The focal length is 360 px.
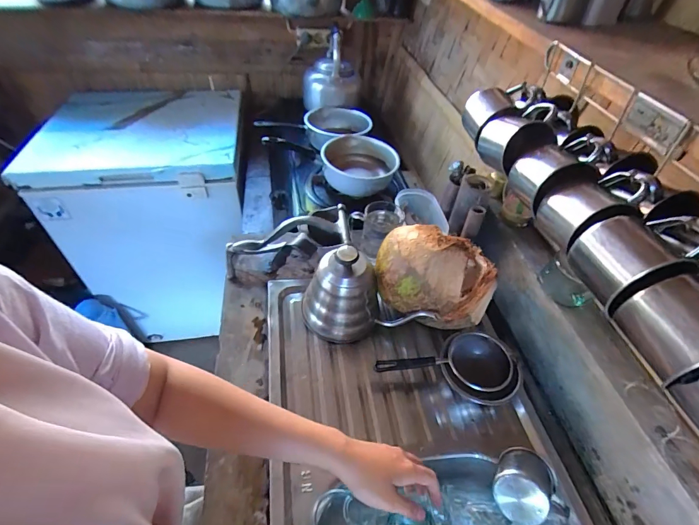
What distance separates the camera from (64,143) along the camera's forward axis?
107.1 centimetres

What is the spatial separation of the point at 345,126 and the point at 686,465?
3.621ft

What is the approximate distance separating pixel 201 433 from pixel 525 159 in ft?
1.488

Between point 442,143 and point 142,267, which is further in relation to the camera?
point 142,267

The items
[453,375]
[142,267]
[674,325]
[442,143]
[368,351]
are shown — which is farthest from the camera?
[142,267]

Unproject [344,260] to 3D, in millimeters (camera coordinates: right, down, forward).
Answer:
(-7, -2, 558)

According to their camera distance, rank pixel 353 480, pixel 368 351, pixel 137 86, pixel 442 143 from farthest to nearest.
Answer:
1. pixel 137 86
2. pixel 442 143
3. pixel 368 351
4. pixel 353 480

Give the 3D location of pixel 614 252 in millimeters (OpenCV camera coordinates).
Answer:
(212, -8, 291)

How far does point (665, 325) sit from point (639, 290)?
0.030 m

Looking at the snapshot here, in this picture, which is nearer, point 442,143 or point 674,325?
point 674,325

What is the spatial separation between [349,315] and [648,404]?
41.6cm

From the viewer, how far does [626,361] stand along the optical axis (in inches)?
20.17

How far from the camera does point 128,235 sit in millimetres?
1118

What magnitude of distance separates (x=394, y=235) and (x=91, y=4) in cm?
142.8

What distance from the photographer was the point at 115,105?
134.2 centimetres

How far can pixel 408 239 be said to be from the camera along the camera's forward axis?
1.858ft

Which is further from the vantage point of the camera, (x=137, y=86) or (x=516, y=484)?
(x=137, y=86)

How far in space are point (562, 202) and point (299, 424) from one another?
362 mm

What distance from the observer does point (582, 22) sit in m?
0.486

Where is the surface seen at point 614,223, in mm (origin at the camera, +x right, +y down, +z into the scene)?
(223, -33, 307)

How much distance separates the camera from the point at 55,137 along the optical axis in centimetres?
107.2

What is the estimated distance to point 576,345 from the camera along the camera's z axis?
21.18 inches

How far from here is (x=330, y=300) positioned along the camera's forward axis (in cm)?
58.0
